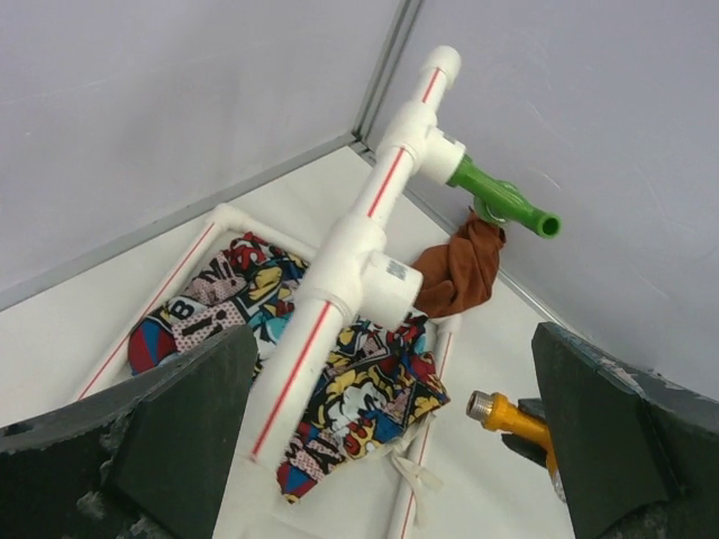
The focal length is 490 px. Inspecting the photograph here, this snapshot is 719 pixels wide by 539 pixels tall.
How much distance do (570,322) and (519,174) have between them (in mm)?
298

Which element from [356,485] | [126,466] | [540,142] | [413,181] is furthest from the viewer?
[413,181]

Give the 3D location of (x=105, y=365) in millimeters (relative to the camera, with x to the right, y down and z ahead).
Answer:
(-280, 106, 558)

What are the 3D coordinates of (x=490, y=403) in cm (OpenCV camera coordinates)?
(9.3, 9.5, 33.8)

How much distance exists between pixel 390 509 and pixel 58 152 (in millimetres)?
539

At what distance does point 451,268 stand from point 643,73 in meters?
0.389

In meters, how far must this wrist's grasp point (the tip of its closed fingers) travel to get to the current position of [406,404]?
0.477

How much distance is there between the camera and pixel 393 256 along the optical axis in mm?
810

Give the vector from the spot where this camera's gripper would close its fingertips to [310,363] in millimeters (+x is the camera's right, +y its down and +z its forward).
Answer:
(-32, 25, 80)

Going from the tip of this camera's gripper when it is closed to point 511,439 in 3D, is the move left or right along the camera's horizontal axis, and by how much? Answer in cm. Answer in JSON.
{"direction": "right", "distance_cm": 10.1}

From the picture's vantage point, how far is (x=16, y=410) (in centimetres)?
53.0

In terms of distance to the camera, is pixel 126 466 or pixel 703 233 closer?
pixel 126 466

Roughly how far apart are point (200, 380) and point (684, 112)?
2.421ft

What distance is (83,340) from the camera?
588mm

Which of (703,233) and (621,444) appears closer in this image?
(621,444)

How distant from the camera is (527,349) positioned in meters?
0.780

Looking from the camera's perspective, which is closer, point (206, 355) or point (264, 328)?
point (206, 355)

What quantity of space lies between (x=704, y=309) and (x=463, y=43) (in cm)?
57.8

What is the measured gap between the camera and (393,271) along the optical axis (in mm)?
265

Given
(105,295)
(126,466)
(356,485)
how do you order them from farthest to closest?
1. (105,295)
2. (356,485)
3. (126,466)

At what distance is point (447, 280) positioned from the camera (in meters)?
0.748

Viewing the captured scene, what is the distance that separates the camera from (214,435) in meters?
0.118

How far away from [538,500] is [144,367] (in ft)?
1.727

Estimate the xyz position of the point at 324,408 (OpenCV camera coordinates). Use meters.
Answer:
(-0.040, 0.162, 0.573)

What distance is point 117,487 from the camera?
79 mm

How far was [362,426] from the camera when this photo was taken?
0.578m

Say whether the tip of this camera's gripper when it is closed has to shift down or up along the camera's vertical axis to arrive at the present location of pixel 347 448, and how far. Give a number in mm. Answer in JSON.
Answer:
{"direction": "down", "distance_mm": 189}
